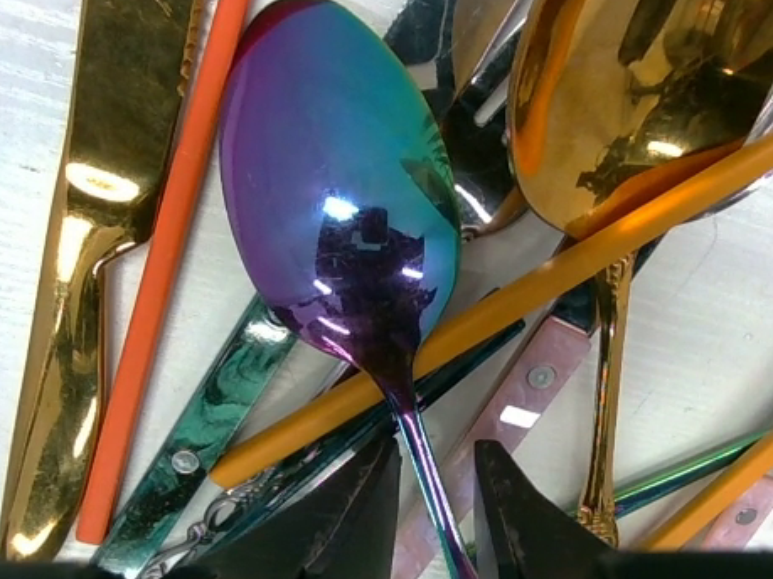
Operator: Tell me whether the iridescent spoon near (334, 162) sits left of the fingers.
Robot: yes
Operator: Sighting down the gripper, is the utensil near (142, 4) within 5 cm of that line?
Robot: no
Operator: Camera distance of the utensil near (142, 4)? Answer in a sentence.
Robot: The utensil near (142, 4) sits about 11.4 cm away.
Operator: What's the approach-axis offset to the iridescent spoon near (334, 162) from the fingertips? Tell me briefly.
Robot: Roughly 1.6 cm ahead of the tips.
